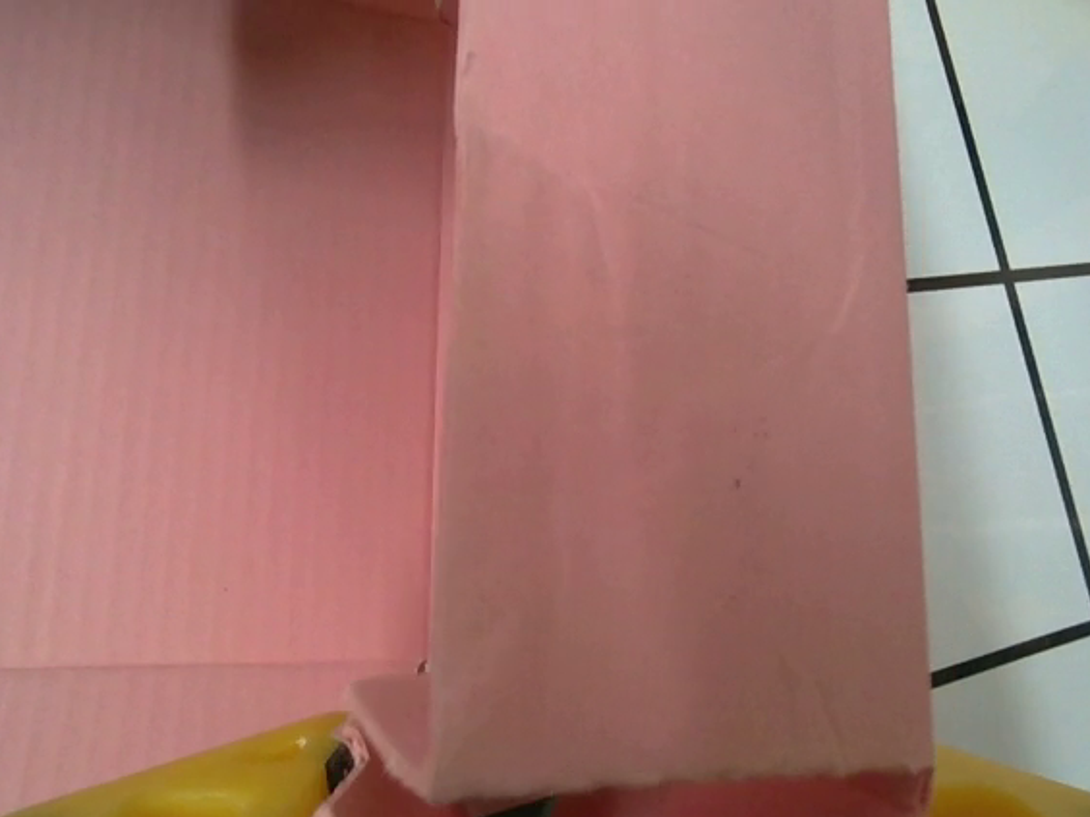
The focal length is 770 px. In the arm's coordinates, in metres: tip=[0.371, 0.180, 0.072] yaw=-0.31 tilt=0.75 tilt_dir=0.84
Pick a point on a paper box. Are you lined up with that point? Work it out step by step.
Paper box: pixel (381, 337)
Spot straight below the gripper: (567, 753)
Offset right in the image ≈ -0.017 m
Offset up in the image ≈ 0.075 m
Image right, in the arm's axes = (cos(yaw), sin(yaw)) = (cos(-0.31), sin(-0.31)) = (0.952, -0.305)
Image up, in the arm's axes = (-sin(yaw), cos(yaw)) = (0.305, 0.952)
Move = offset right × image right + offset up × image up = -0.017 × (0.952, -0.305) + 0.075 × (0.305, 0.952) = (0.007, 0.077) m
New position = tip + move = (0.371, 0.180) + (0.007, 0.077) = (0.378, 0.257) m
Length of the move = √(0.007² + 0.077²) = 0.077 m
Lined up (within 0.02 m)? 0.077 ≥ 0.02, so no
